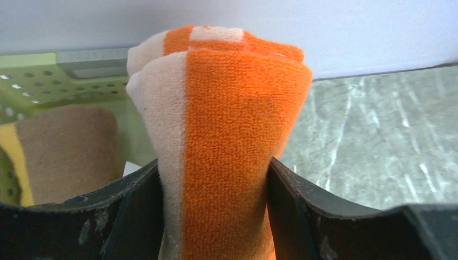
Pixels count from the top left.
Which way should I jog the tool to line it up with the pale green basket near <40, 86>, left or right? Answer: left
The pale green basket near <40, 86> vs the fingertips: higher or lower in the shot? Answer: higher
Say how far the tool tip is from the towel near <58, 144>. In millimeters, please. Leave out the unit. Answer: 129
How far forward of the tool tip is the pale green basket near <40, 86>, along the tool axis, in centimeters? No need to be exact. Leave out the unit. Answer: 8
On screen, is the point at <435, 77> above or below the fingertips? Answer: above
